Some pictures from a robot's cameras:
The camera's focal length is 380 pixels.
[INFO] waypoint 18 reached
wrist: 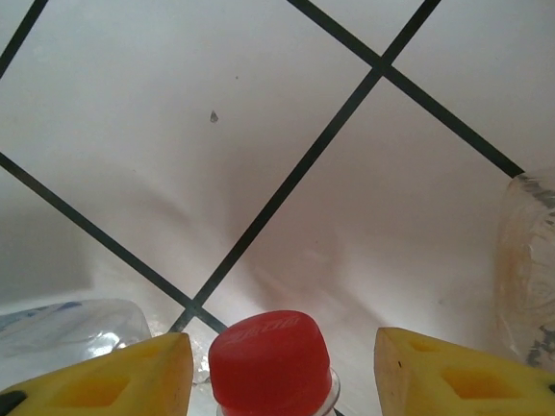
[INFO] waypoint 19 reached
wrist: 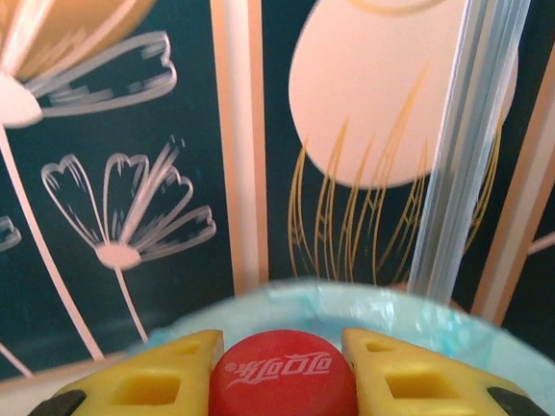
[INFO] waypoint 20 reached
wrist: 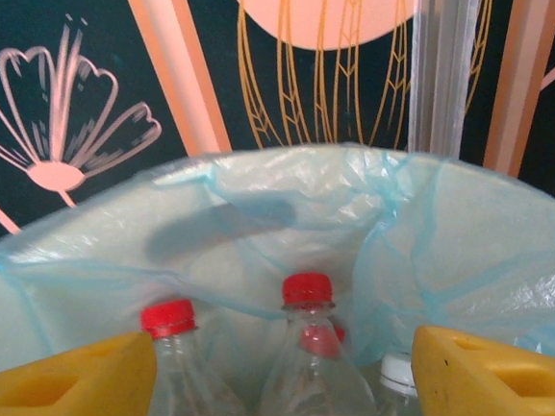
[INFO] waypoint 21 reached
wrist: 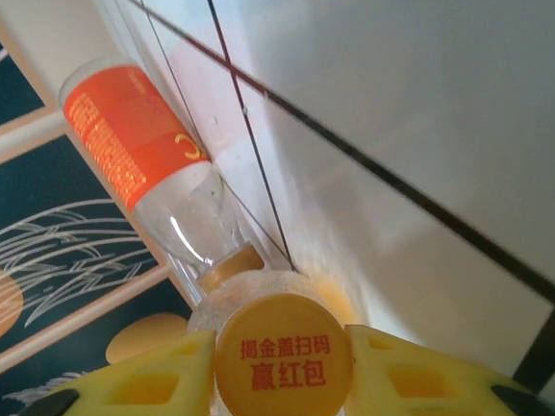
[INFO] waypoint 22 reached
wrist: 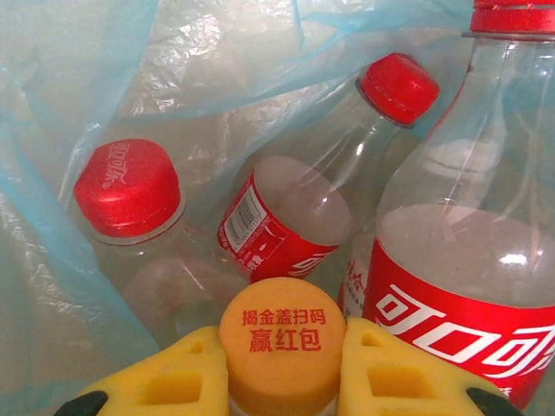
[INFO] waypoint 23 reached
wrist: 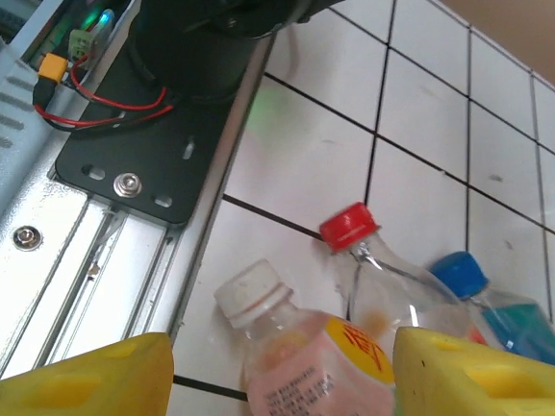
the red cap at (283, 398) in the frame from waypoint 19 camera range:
7.1 centimetres
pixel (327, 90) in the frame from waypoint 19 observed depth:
37.1 centimetres
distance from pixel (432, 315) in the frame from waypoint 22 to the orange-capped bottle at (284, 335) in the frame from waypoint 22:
7.0 centimetres
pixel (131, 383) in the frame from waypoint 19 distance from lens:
6.9 centimetres
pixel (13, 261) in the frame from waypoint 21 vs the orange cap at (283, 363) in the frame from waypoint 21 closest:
the orange cap at (283, 363) in the frame from waypoint 21
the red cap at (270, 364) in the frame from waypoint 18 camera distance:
8.4 centimetres
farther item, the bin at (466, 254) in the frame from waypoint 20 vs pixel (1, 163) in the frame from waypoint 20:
pixel (1, 163) in the frame from waypoint 20
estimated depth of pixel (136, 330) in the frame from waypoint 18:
13.1 centimetres
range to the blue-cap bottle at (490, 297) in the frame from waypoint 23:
29.5 centimetres
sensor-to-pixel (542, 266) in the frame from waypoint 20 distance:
13.2 centimetres
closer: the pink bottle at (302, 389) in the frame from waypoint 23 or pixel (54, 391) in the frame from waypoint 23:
pixel (54, 391) in the frame from waypoint 23
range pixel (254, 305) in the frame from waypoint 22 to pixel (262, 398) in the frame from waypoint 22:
1.9 centimetres
